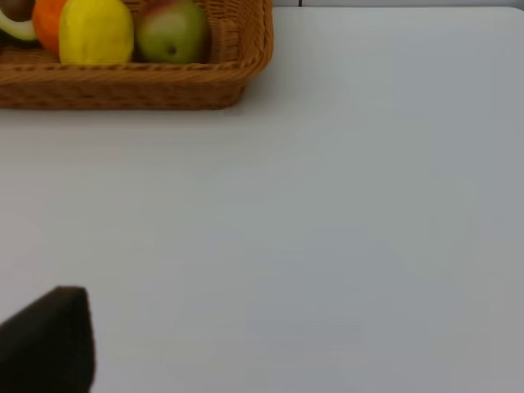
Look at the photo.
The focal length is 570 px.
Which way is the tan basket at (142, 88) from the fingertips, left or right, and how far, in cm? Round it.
15 centimeters left to line up with the tan basket at (142, 88).
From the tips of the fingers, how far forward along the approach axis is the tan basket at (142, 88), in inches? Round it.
Estimated 16 inches.
